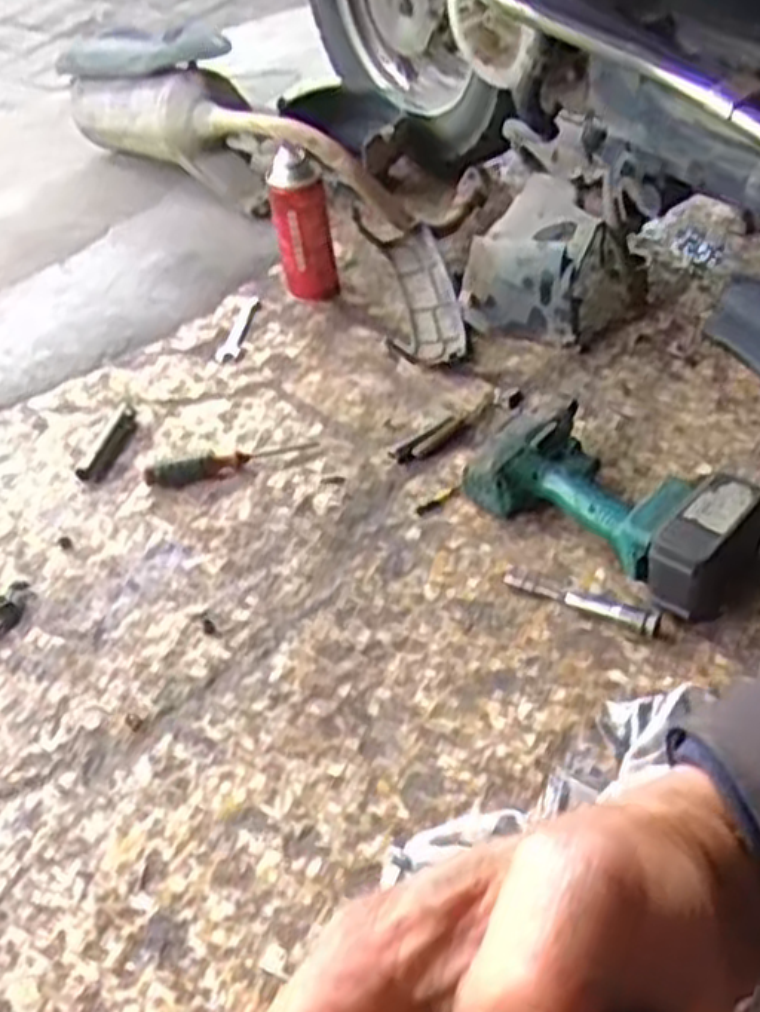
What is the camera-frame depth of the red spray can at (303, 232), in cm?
116.7
